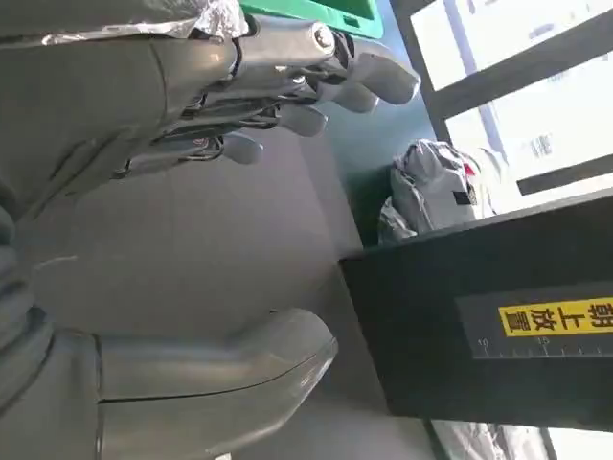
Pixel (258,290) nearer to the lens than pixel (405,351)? yes
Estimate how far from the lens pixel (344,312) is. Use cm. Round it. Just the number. 36
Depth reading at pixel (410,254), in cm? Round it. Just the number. 33
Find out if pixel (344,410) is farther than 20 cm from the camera yes
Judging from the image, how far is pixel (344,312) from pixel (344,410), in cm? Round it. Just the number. 8
